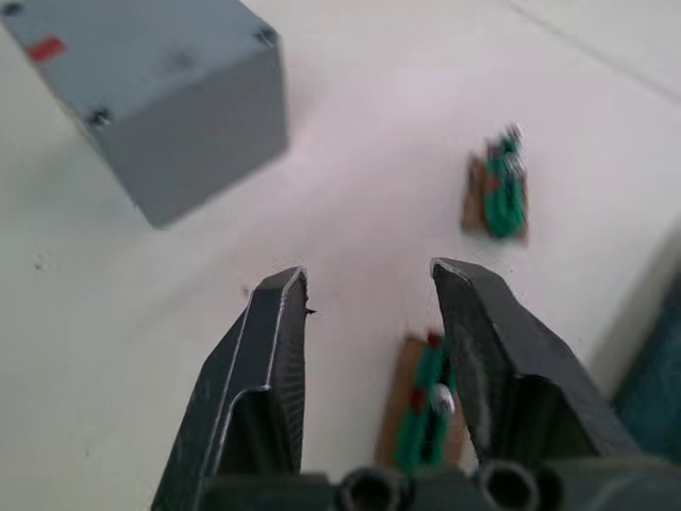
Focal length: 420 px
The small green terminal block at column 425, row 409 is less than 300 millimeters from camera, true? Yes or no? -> Yes
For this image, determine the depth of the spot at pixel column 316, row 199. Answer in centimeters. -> Close to 17.1 centimeters.
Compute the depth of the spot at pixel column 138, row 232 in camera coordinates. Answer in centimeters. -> Somewhere near 16.2 centimeters.
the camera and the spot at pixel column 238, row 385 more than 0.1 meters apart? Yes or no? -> No
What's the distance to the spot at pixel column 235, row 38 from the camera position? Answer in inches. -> Maybe 5.5 inches.
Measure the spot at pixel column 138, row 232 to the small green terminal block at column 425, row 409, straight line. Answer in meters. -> About 0.123 meters, straight-line.
